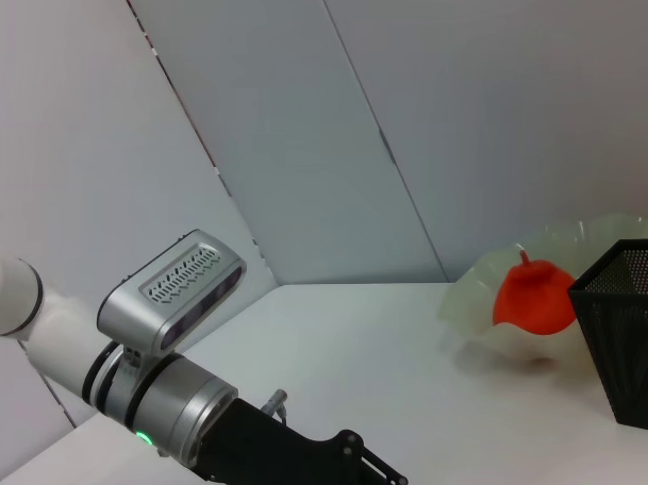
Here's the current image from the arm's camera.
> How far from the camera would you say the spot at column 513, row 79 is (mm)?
I'd estimate 644 mm.
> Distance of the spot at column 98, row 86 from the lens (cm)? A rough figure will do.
Roughly 100 cm.
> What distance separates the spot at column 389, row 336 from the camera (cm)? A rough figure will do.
About 76 cm.
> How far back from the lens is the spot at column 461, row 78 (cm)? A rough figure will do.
Estimated at 69 cm.
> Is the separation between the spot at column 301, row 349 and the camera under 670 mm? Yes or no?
no
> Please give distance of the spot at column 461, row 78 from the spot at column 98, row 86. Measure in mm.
589 mm
